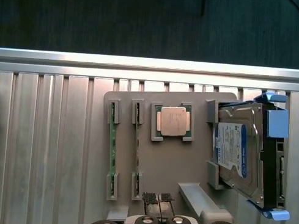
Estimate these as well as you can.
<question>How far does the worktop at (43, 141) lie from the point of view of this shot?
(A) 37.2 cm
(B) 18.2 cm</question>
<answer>(A) 37.2 cm</answer>
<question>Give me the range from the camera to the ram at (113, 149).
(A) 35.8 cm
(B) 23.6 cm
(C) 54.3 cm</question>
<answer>(A) 35.8 cm</answer>
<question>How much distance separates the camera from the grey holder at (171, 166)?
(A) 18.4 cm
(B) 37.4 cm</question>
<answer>(B) 37.4 cm</answer>
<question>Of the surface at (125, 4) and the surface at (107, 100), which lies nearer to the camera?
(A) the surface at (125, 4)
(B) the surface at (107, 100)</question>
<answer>(B) the surface at (107, 100)</answer>
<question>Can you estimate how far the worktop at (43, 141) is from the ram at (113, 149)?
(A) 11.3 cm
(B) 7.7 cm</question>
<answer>(A) 11.3 cm</answer>
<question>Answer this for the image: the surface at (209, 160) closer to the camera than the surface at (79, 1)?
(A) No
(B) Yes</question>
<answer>(B) Yes</answer>
